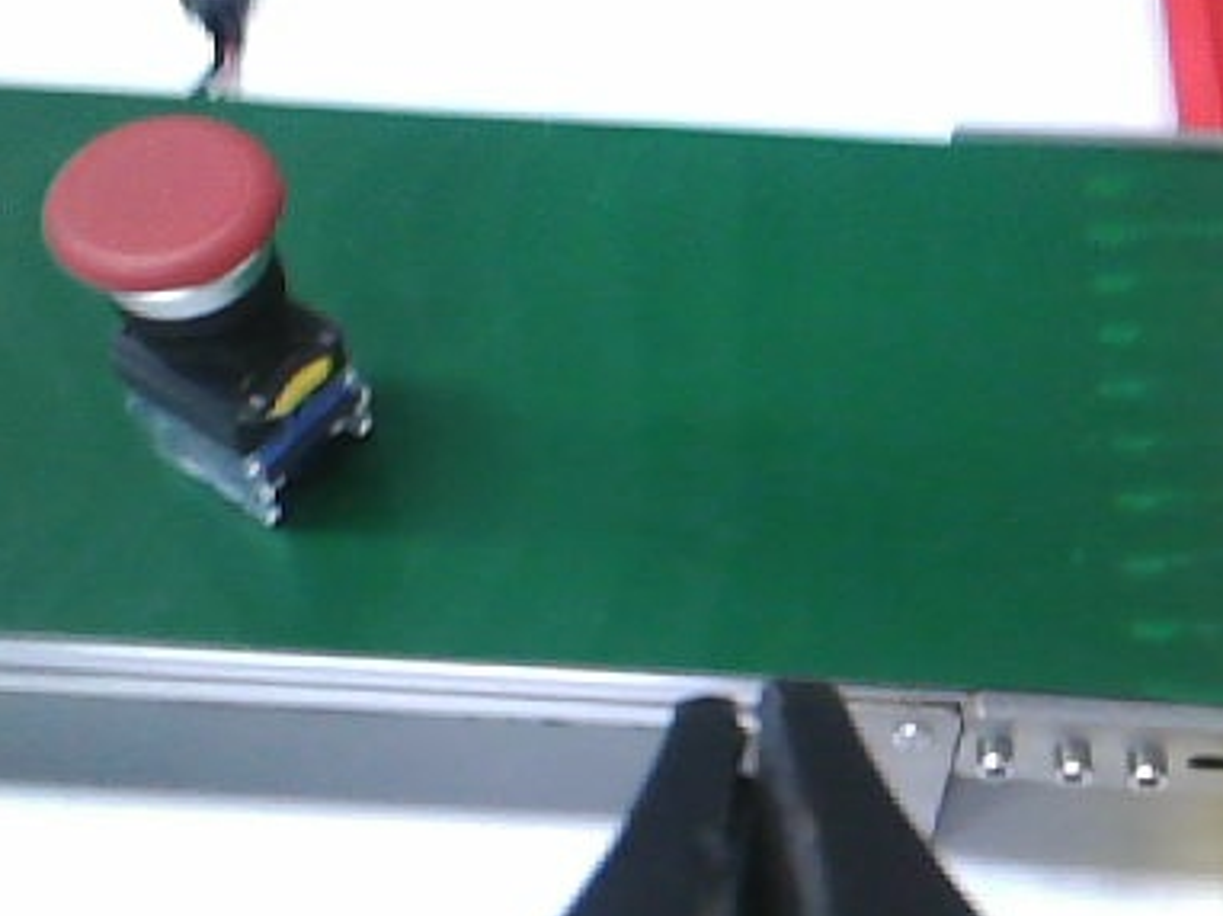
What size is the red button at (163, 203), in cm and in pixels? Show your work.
Actual size ~ 3.8 cm
Opposite edges: (46, 203), (283, 203)
Size in pixels = 283 - 46 = 237 px
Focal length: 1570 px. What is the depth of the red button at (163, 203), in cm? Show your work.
Distance from the camera = focal length * actual size / size in pixels = 1570 * 3.8 / 237 = 25.2 cm
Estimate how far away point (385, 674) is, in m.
0.295
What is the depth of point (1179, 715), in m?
0.289
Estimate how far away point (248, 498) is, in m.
0.306
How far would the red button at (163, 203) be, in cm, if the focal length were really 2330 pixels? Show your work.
Distance from the camera = focal length * actual size / size in pixels = 2330 * 3.8 / 237 = 37.4 cm
